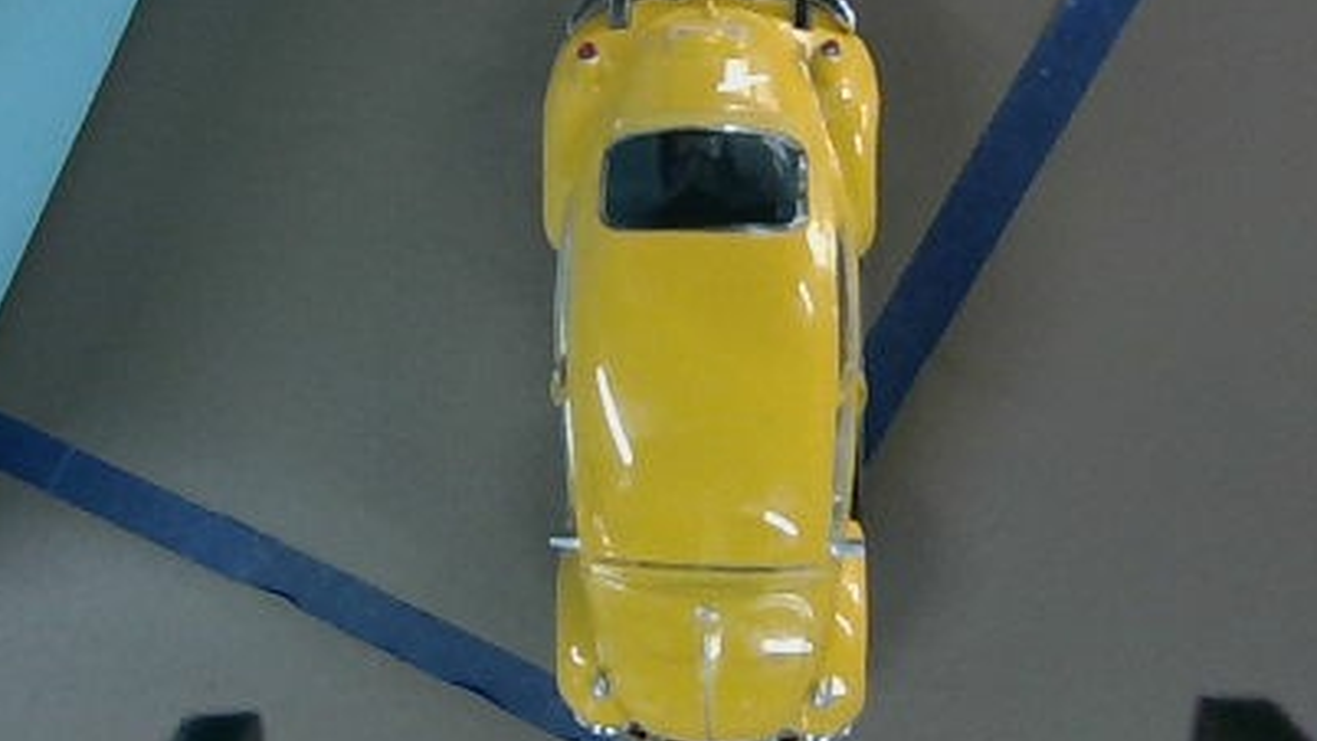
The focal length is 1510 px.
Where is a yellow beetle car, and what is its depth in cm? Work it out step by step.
Location: (712, 83)
Edges: (555, 360), (859, 360)
Apparent size = 859 - 555 = 304 px
True size ≈ 4.1 cm
Distance from the camera = focal length · true size / apparent size = 1510 · 4.1 / 304 = 20.4 cm
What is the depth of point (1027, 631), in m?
0.24
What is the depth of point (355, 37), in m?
0.23
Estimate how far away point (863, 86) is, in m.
0.21
